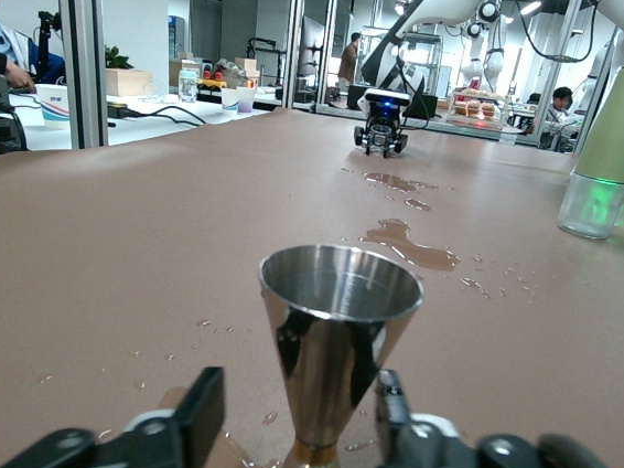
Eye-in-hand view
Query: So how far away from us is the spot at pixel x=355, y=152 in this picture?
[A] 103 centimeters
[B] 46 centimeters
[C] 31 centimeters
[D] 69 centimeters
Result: A
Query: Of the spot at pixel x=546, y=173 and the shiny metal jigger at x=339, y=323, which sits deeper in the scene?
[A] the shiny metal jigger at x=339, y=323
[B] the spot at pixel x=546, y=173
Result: B
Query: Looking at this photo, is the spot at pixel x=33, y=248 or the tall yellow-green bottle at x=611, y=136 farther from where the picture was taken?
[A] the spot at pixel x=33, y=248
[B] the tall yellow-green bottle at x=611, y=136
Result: B
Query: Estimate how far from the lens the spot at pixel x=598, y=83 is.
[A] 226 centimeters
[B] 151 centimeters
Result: B
